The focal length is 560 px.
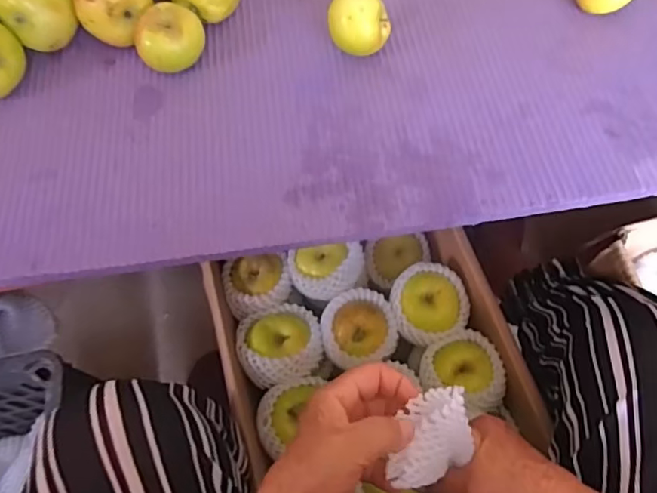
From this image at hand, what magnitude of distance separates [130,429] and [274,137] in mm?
238

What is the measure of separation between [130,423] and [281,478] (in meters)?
0.102

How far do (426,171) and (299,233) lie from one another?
0.369 feet

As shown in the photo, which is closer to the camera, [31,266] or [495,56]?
[31,266]

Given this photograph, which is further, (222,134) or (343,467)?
(222,134)

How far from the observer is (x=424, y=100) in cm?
46.8

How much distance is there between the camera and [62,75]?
503mm

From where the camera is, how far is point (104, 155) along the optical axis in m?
0.466

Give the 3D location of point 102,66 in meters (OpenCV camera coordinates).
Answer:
(-0.200, -0.161, 0.502)

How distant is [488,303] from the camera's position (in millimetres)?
586

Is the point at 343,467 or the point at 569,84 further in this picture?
the point at 569,84

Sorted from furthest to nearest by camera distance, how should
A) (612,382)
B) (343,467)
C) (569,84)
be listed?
(569,84) > (612,382) > (343,467)

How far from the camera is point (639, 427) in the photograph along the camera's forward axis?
394mm

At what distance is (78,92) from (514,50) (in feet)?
1.263

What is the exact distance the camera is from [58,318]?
2.772ft

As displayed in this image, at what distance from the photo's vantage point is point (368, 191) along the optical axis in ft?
1.430

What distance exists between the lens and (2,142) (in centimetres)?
47.8

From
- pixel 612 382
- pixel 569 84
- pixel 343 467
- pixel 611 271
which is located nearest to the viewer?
pixel 343 467

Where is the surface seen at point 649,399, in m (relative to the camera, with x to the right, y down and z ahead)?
(0.229, 0.108, 0.397)

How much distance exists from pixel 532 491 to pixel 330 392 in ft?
0.486

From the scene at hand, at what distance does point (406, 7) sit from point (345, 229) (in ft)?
0.783

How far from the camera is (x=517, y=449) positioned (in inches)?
15.58

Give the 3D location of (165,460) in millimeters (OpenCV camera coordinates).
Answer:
(-97, 128, 358)
